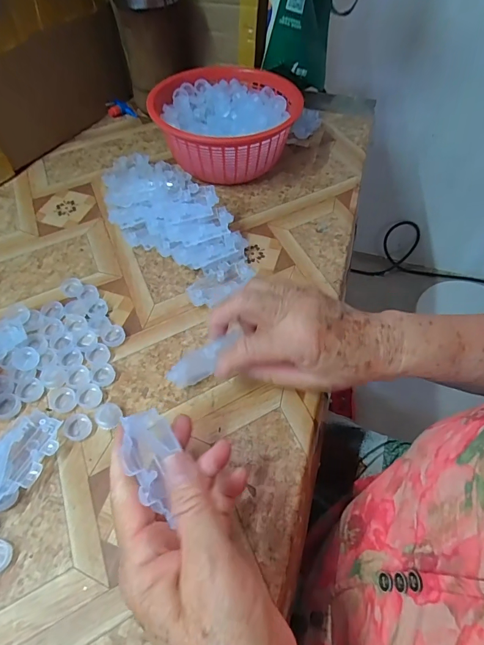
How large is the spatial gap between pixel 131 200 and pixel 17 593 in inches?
14.42

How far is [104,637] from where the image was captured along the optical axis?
22.9cm

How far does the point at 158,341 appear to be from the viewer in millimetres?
354

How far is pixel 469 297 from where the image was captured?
4.451 feet

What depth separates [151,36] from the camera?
52.2 centimetres

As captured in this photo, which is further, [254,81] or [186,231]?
[254,81]

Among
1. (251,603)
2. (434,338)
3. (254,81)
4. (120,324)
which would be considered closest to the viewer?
(251,603)

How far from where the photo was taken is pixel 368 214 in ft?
5.164

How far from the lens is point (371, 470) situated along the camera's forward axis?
40.0 cm

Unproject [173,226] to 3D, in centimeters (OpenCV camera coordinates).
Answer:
(-7.3, -10.1, 40.0)

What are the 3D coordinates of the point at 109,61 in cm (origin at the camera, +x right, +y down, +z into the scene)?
(-21.3, -41.8, 60.6)

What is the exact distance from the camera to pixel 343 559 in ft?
0.959

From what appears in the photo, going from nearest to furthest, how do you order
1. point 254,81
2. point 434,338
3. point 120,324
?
point 434,338 → point 120,324 → point 254,81

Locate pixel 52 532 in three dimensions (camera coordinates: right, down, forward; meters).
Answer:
(-0.131, 0.145, 0.261)

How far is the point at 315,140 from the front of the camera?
584 millimetres

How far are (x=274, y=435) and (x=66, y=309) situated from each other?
232 millimetres

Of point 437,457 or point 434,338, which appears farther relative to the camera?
point 434,338

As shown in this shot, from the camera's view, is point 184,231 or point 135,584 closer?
point 135,584

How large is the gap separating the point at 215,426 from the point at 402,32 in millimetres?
1015

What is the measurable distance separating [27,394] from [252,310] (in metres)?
0.206

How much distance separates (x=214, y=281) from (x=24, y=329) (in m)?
0.184

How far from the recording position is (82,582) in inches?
9.63

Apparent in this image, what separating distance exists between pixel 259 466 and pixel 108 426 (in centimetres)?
12.4
